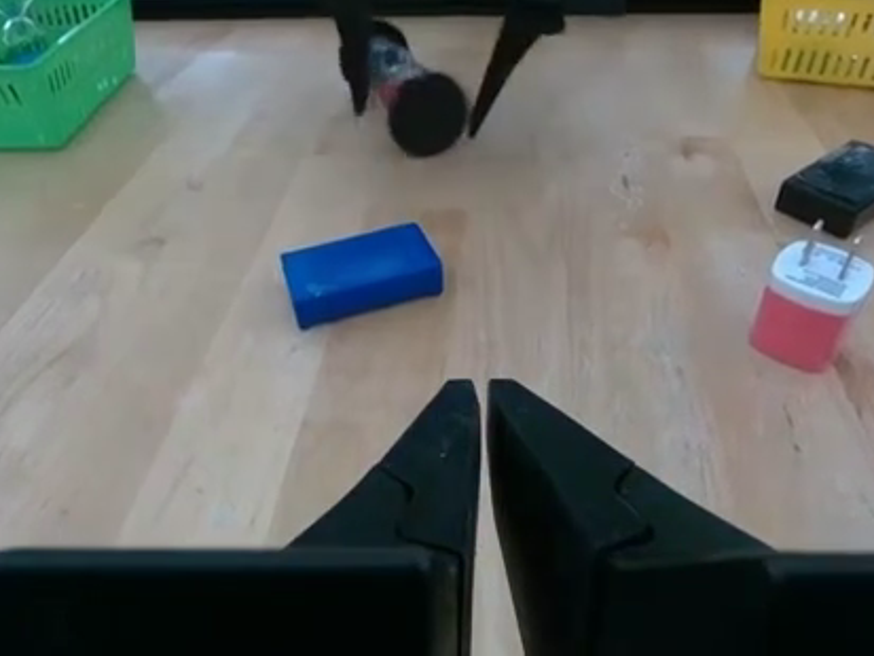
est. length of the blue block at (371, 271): 60mm
